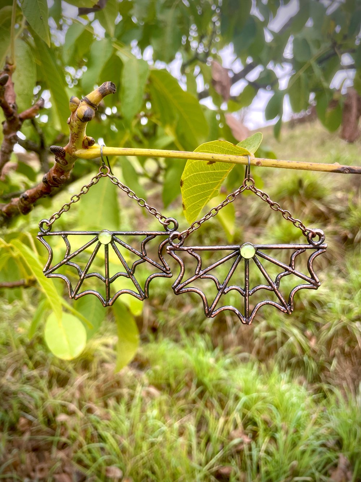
For a two-finger grasp, how wide is the spiderweb earring near [246, 266]?
roughly 0.053 m
